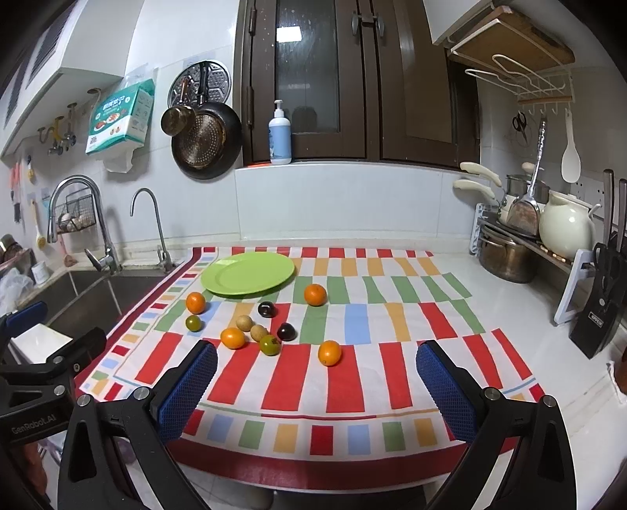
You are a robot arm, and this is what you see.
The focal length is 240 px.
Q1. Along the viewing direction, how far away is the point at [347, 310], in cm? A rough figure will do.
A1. I'd say 42cm.

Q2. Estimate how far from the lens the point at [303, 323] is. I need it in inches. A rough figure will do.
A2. The camera is 15in from the point at [303, 323].

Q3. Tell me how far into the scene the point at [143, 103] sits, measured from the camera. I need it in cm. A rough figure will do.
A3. It's roughly 44cm from the lens.

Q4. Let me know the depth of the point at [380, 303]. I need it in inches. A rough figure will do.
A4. The point at [380, 303] sits about 17in away.

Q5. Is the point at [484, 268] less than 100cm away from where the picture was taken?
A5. yep

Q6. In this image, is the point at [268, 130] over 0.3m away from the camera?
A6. yep

